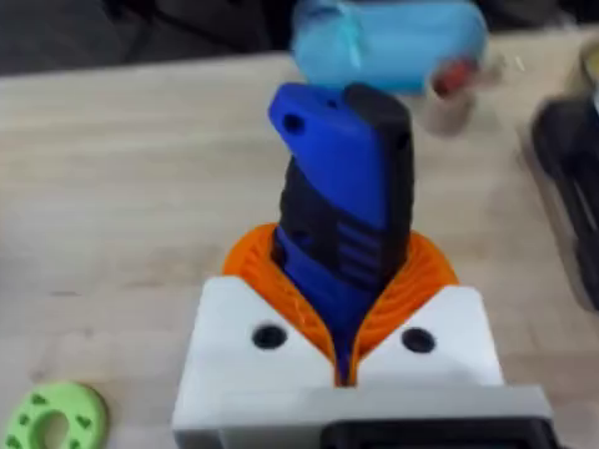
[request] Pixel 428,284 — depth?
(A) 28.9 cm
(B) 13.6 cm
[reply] B
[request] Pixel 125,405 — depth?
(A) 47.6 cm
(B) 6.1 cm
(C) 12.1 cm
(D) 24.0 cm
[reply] A
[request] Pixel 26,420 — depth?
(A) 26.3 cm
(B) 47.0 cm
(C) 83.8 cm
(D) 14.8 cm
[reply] B
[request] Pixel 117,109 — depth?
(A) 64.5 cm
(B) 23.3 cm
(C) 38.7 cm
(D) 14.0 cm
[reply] A
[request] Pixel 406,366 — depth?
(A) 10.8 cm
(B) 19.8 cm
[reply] A
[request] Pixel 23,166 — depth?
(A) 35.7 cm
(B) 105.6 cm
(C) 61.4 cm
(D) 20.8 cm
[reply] C
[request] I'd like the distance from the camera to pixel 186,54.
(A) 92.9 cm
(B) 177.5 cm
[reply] B
